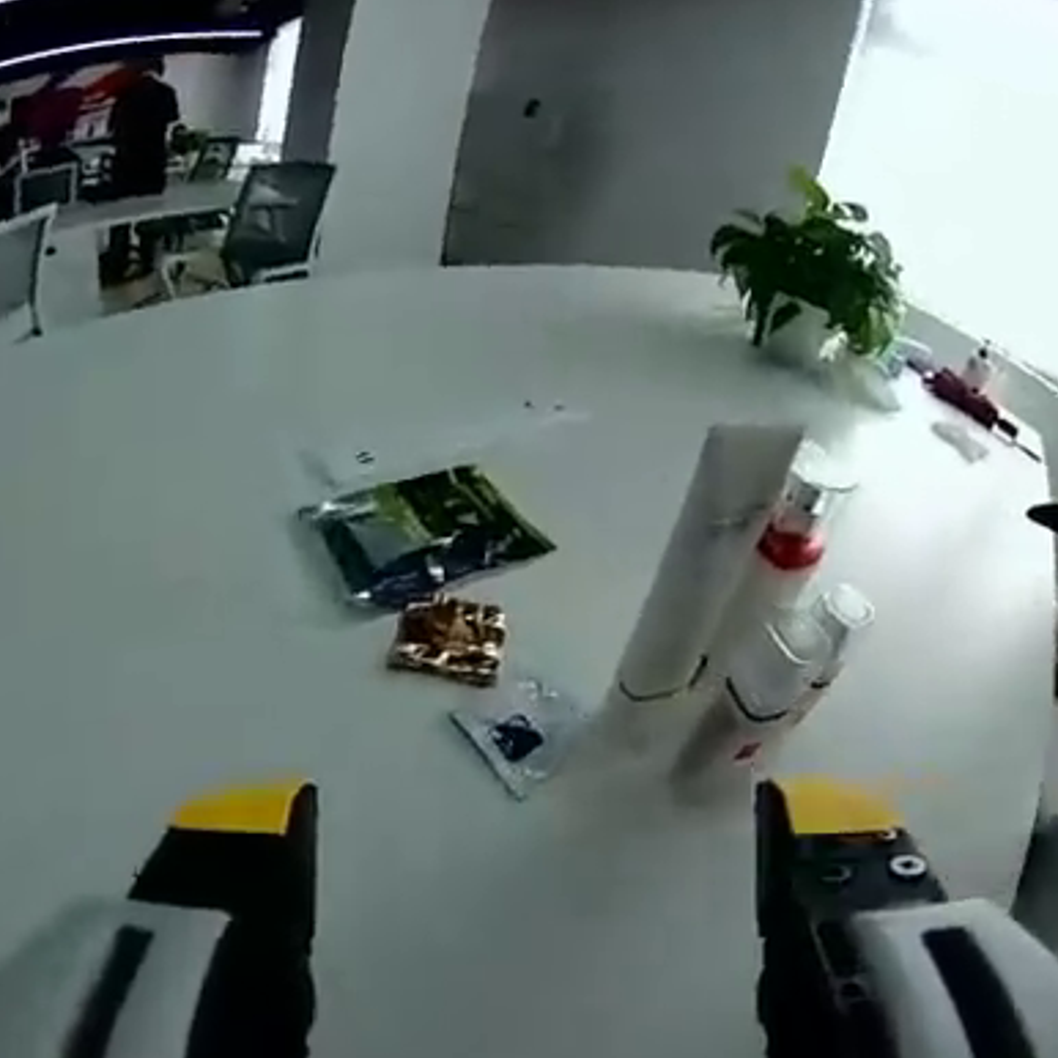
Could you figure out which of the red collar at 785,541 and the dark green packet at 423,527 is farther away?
the dark green packet
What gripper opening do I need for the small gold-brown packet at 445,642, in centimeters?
6.4 centimeters
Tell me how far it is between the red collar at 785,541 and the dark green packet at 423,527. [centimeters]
25.4 centimeters
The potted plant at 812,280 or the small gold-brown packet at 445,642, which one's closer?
the small gold-brown packet
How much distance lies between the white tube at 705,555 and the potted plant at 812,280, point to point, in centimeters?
85.0 centimeters
